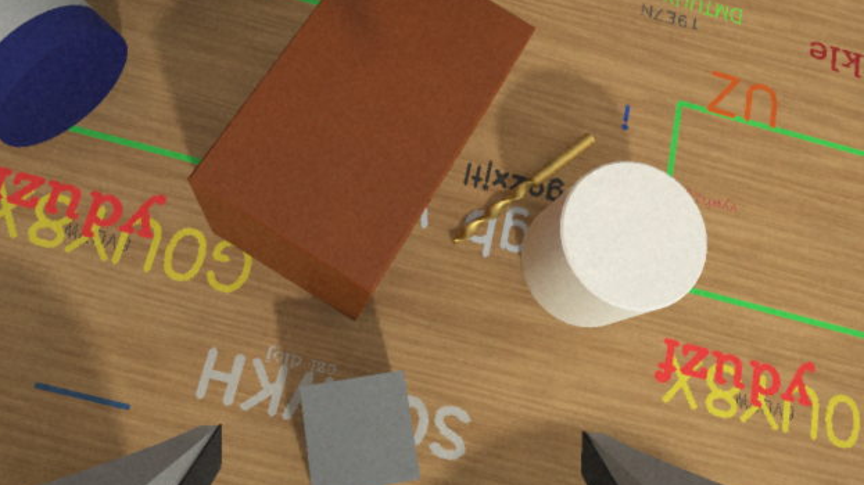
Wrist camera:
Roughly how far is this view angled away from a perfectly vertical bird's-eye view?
15°
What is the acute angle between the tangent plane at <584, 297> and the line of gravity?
0°
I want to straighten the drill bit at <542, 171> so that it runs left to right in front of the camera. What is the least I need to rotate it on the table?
38°
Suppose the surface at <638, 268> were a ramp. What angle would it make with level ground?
0°
